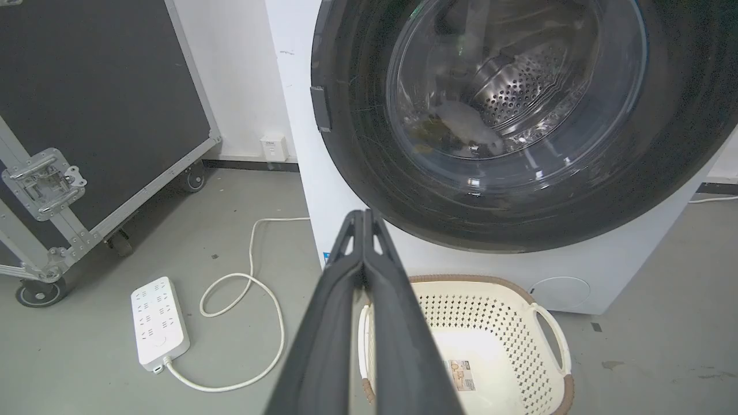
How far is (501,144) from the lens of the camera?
1.441ft

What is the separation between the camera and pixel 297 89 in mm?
405

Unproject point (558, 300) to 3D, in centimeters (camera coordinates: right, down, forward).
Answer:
(39.2, 20.7, 56.7)

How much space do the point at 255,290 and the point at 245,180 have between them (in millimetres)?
604

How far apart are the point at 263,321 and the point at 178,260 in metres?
0.389

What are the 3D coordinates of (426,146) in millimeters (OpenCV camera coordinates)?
(95, -87, 454)

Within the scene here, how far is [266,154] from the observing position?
1.171 m

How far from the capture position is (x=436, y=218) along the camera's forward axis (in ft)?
1.488

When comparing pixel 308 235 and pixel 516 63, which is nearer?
pixel 516 63

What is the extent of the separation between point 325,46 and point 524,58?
0.260m

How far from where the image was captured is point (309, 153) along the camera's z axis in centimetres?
46.6

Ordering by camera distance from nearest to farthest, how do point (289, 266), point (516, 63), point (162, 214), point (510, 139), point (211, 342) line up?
point (516, 63) < point (510, 139) < point (211, 342) < point (289, 266) < point (162, 214)

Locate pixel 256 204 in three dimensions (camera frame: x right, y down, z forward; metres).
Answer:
(-0.409, 0.018, 1.033)

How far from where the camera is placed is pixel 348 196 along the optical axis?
509 mm

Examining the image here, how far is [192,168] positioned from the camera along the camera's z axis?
3.625 ft

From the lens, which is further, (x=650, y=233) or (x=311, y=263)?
(x=311, y=263)

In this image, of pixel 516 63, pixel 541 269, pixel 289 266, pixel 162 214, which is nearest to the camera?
pixel 516 63

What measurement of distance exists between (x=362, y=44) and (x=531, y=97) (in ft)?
0.810

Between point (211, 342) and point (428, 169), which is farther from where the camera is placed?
point (211, 342)

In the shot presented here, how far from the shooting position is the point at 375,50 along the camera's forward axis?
351mm

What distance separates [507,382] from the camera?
1.659 ft

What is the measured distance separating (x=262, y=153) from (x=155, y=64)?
46.8 cm

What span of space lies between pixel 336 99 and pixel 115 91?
0.739 metres
